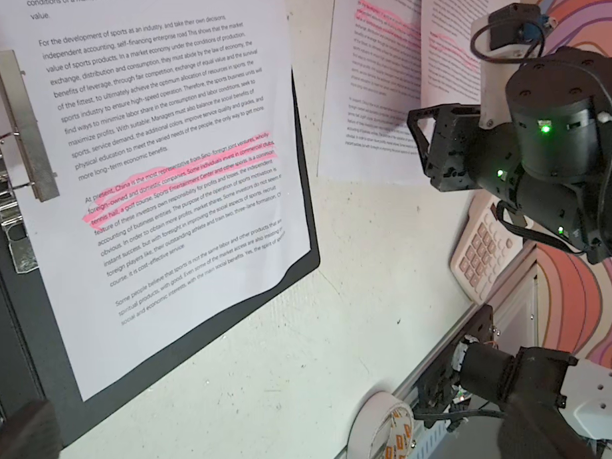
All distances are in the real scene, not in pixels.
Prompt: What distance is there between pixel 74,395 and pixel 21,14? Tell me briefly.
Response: Approximately 20.3 centimeters.

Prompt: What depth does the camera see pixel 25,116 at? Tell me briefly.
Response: Approximately 19.8 centimeters.

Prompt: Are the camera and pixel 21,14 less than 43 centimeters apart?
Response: yep

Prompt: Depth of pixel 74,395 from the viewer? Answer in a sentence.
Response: It's roughly 26.6 centimeters from the lens.

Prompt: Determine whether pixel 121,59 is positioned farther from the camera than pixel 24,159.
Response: yep

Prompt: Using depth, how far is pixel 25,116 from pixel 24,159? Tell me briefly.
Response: Roughly 1.9 centimeters.

